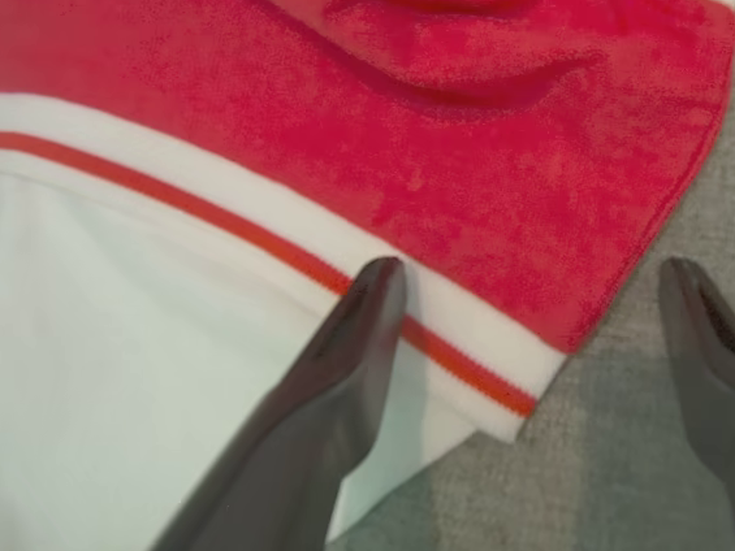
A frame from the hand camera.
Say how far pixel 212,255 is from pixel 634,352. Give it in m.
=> 0.072 m
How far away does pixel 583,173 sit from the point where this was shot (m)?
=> 0.091 m
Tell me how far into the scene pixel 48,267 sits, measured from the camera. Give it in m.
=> 0.132 m
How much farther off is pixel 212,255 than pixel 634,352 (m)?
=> 0.029 m
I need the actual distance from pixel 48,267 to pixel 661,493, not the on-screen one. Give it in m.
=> 0.115 m
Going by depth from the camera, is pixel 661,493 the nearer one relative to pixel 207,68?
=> yes
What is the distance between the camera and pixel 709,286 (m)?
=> 0.081 m
